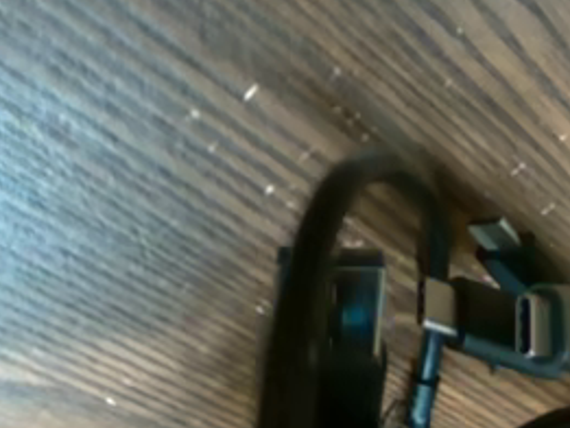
(1) Can you tell if the point at <516, 125> is more than 7 cm away from the camera? Answer yes or no.
Solution: yes
(2) Tell me the distance from the viewpoint to the point at <243, 328>.
Solution: roughly 15.1 cm
(3) Find how much deeper the point at <433, 245> is than the point at <280, 16> in this image.
Solution: roughly 2.7 cm
(4) From where this photo was taken, how far away is the point at <529, 175>?
Solution: roughly 13.5 cm
(5) Can you tell if the point at <400, 219> is more than 10 cm away from the camera? Answer yes or no.
Solution: yes
(6) If you measured straight from the point at <280, 16> to the point at <433, 245> with a ruler, what would you get?
Solution: roughly 5.5 cm
(7) Guess how far the point at <311, 84> is from the lens.
Solution: roughly 12.1 cm
